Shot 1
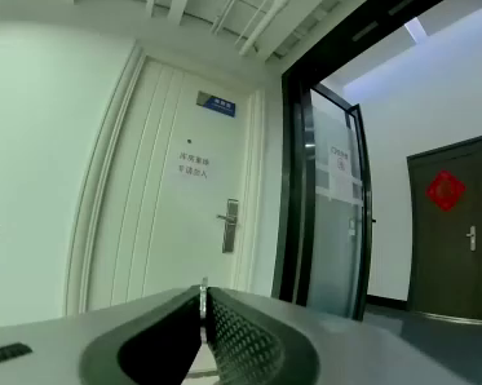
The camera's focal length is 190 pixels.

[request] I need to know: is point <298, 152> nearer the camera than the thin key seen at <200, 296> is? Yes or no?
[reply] no
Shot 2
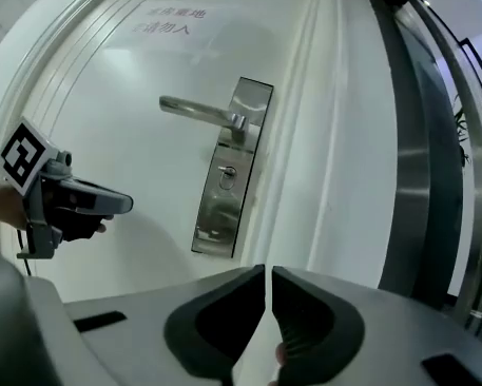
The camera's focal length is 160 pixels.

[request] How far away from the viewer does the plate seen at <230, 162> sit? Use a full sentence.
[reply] The plate seen at <230, 162> sits 0.26 m from the camera.
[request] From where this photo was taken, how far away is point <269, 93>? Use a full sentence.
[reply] Point <269, 93> is at a depth of 0.28 m.
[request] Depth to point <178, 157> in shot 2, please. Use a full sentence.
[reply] The depth of point <178, 157> in shot 2 is 0.27 m.
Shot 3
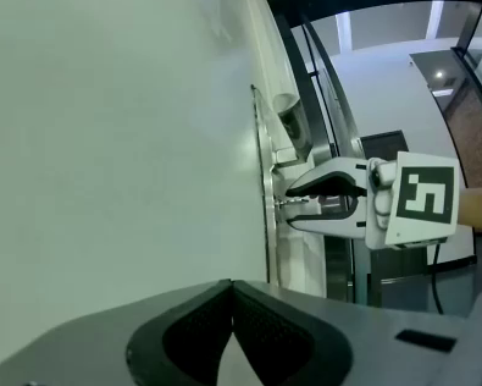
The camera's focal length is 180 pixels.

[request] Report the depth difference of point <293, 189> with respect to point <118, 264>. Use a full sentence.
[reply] In this image, point <293, 189> is behind point <118, 264> by roughly 0.17 m.
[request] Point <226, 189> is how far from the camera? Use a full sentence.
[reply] The depth of point <226, 189> is 0.16 m.
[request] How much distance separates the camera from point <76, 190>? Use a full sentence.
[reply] Seen from the camera, point <76, 190> lies at a depth of 0.06 m.
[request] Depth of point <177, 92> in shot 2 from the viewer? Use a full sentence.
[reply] The camera sees point <177, 92> in shot 2 at a depth of 0.28 m.
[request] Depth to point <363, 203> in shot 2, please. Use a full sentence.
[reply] Seen from the camera, point <363, 203> in shot 2 lies at a depth of 0.25 m.
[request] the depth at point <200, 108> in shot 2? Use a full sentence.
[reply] From where the picture was taken, point <200, 108> in shot 2 is about 0.21 m away.
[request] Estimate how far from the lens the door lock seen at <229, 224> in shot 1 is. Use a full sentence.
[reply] The depth of the door lock seen at <229, 224> in shot 1 is 1.21 m.
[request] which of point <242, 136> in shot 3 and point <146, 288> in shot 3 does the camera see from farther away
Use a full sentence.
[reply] Looking at point <242, 136> in shot 3 and point <146, 288> in shot 3, the one further back is point <242, 136> in shot 3.
